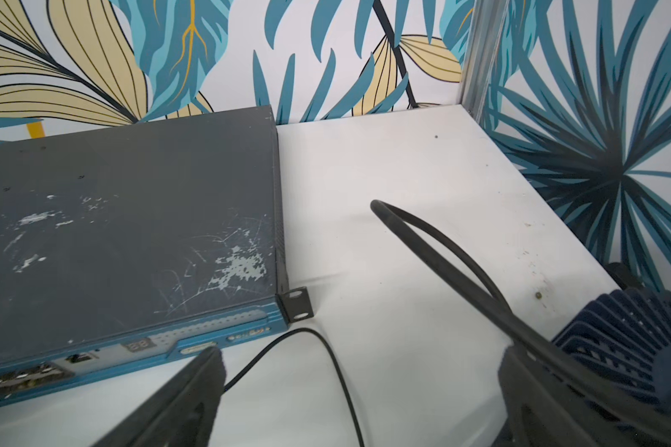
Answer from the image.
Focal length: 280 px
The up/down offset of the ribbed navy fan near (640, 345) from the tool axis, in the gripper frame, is 4.5 cm down.
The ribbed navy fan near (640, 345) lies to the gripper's right.
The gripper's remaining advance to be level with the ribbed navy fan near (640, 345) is 4.1 cm.
